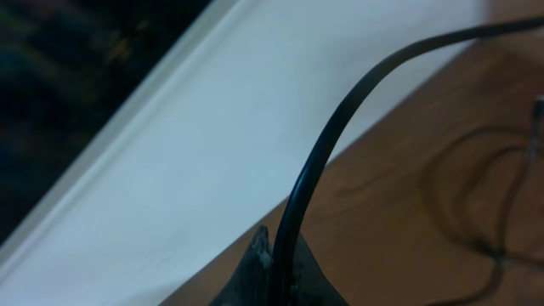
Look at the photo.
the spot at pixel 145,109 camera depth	15.5 inches
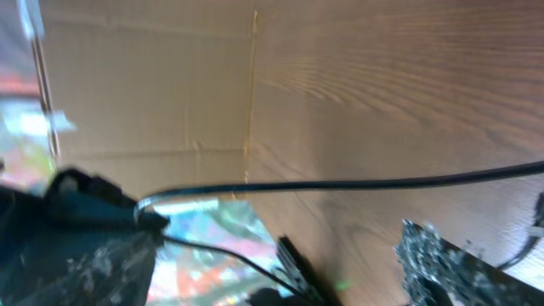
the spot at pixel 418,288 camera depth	3.4 inches
